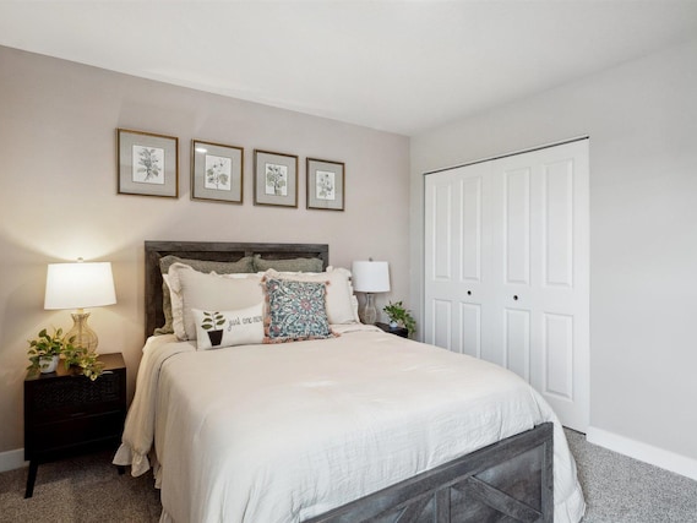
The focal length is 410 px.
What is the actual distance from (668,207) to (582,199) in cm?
52

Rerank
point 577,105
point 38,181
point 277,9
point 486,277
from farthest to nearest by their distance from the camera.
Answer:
point 486,277, point 577,105, point 38,181, point 277,9

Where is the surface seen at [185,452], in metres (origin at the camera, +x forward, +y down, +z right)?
(1.40, 0.67, -0.57)

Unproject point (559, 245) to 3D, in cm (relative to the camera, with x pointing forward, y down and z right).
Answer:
(304, -12, 156)

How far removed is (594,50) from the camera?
2.51 m

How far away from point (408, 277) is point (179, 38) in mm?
2903

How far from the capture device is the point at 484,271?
357 cm

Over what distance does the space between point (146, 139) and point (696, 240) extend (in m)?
3.50

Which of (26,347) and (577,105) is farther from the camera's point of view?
(577,105)

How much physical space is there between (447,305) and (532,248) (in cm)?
100

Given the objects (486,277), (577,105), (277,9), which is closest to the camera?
(277,9)

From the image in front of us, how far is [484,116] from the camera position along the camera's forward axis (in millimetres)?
3544

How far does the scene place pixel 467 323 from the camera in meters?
3.73

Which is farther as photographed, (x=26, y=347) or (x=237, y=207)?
(x=237, y=207)

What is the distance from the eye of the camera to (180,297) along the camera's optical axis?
2501mm

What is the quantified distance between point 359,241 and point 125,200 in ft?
6.59

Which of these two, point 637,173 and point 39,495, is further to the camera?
point 637,173

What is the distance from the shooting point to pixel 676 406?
2452 millimetres

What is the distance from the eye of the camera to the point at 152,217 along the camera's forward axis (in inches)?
112

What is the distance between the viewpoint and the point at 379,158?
13.2ft

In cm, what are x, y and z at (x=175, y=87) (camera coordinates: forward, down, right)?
(294, -127, -126)

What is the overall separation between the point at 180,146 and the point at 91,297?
50.0 inches

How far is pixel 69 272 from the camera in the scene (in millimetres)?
2250
